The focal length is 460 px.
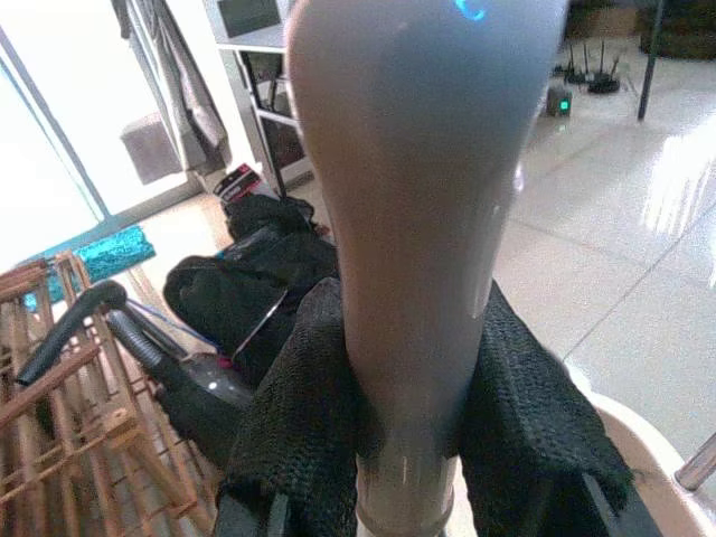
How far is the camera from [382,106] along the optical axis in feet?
0.20

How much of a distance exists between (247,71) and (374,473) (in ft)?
4.64

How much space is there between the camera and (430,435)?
69mm

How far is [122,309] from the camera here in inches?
31.12

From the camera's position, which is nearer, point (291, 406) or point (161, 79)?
point (291, 406)

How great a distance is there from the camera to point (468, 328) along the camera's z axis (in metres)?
0.06

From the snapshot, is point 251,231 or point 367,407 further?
point 251,231

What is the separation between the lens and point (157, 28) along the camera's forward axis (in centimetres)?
164.1

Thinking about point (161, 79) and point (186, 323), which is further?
point (161, 79)

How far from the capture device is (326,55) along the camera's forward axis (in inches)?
2.42

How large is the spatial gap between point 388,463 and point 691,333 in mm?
1150

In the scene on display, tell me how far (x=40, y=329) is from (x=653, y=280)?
51.78 inches

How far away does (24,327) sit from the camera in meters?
0.76

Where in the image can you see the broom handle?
(414, 201)

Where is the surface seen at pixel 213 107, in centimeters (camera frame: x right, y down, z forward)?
(-57.3, -62.6, 176.3)

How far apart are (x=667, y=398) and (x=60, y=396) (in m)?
1.01

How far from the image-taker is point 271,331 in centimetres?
82.1

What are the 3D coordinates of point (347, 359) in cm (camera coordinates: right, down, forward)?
(-0.2, 1.4, 7.0)
